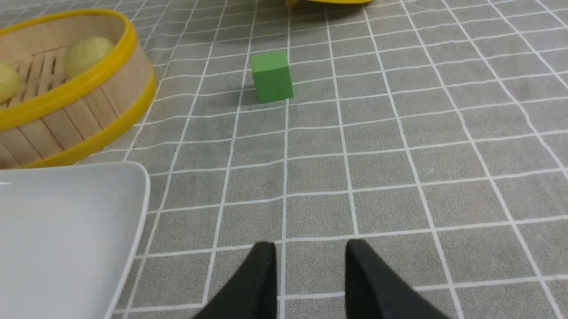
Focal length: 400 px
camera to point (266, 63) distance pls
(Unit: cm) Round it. ~38 cm
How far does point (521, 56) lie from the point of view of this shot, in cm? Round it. ~39 cm
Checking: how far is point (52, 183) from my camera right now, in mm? ~330 mm
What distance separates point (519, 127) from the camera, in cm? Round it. ~32 cm
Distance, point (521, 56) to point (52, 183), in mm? ~437 mm
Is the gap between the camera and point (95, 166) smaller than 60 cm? Yep
